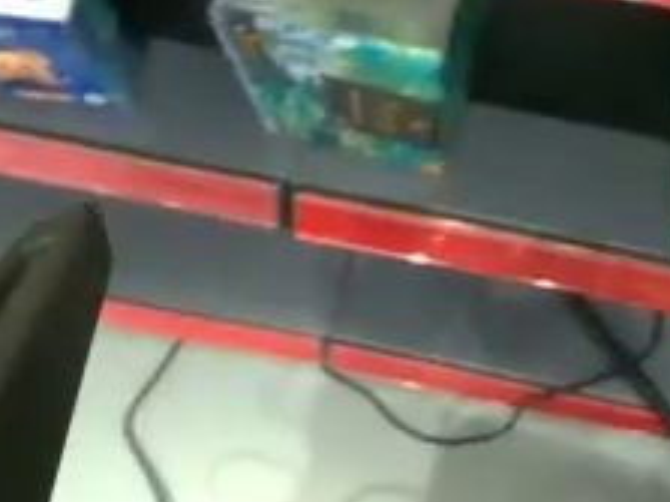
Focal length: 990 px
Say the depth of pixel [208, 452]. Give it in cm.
It's about 119.4 centimeters away.

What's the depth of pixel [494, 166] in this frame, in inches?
28.1 inches from the camera.

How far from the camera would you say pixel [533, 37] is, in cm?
Roughly 74.3 centimeters.

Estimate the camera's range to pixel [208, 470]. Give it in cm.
119.1 centimeters or so.

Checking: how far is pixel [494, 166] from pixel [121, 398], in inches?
Approximately 26.2 inches.

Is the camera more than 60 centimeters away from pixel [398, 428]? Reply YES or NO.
YES

